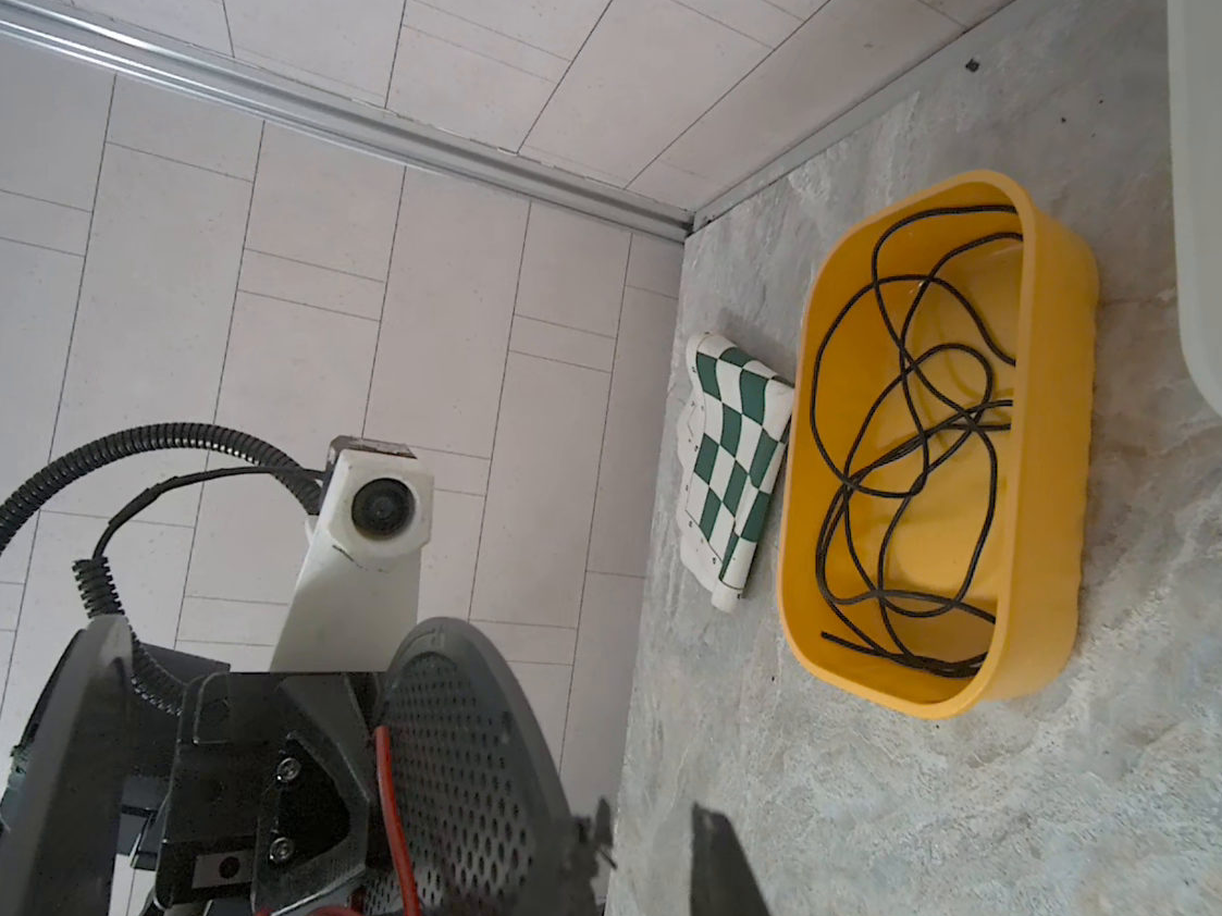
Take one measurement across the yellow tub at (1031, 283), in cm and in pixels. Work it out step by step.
Real size ≈ 16.3 cm
Edge pixels: (790, 434), (1087, 453)
Size in pixels = √((1087 − 790)² + (453 − 434)²) = 298 px
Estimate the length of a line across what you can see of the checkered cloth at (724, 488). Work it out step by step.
Real size ≈ 19.0 cm
Edge pixels: (711, 594), (743, 353)
Size in pixels = √((743 − 711)² + (594 − 353)²) = 243 px
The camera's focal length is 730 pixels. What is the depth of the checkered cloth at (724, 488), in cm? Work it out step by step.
Distance from the camera = focal length × real size / size in pixels = 730 × 19.0 / 243 = 57.1 cm
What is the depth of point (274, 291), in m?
0.706
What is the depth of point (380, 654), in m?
0.274
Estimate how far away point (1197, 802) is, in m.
0.284
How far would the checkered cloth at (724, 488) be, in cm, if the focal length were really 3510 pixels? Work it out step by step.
Distance from the camera = focal length × real size / size in pixels = 3510 × 19.0 / 243 = 274.4 cm
